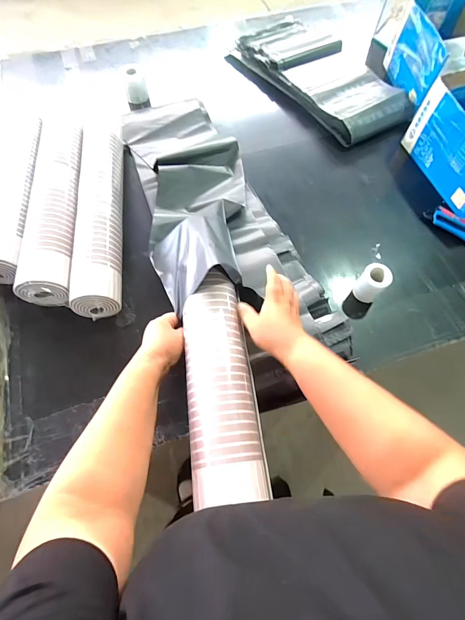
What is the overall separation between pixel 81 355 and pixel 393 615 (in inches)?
21.79

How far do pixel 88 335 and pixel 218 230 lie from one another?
0.312m

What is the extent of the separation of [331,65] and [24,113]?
1.043 metres

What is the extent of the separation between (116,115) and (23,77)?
1.172 feet

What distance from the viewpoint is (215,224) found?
22.52 inches

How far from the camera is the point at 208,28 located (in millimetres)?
1104

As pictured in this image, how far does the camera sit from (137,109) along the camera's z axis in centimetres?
90.0

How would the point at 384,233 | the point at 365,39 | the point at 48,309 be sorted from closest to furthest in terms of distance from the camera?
the point at 48,309 → the point at 384,233 → the point at 365,39

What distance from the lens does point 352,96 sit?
0.829 metres

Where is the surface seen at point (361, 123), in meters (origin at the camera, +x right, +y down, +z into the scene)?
(0.326, -0.473, 0.787)

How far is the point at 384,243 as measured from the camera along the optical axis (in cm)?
67.1

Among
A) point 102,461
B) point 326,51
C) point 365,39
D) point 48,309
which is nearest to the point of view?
point 102,461

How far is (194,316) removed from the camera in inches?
19.33

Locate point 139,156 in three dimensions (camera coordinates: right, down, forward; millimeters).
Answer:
(-229, -377, 763)

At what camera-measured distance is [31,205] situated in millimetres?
622

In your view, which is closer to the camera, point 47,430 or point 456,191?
point 47,430

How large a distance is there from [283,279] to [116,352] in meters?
0.338

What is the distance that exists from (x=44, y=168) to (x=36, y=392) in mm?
465

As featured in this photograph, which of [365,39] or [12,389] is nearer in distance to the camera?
[12,389]

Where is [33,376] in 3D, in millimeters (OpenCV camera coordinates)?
(-362, 121, 565)

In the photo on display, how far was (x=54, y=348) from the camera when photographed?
0.580 m

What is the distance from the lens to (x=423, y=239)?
680 mm

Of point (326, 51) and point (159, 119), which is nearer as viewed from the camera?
point (159, 119)
